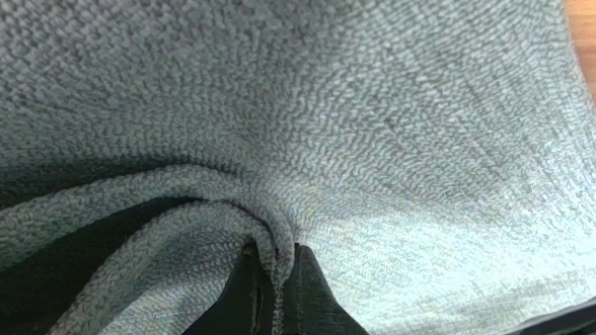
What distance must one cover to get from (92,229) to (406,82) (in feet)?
0.183

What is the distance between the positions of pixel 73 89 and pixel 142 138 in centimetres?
1.7

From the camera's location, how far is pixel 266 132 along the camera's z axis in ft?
0.351

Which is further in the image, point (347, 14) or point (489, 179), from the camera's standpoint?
point (489, 179)

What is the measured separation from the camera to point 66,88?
81 millimetres

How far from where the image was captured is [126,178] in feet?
0.342

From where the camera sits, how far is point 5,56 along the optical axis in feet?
0.239

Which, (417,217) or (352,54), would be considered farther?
(417,217)

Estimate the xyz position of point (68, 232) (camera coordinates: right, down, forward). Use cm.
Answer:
(-3.7, 1.0, 10.4)

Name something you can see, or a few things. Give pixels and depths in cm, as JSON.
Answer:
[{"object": "grey napkin", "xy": [204, 32], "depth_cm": 8.2}]

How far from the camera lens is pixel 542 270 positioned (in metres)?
0.195

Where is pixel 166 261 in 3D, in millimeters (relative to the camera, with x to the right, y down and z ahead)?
(-25, 18, 124)

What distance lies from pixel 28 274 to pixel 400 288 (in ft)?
0.380

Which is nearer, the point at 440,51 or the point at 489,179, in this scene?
the point at 440,51

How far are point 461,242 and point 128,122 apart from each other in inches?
4.07

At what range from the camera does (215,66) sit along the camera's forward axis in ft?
0.290

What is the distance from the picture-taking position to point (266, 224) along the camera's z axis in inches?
5.27

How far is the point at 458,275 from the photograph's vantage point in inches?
7.49
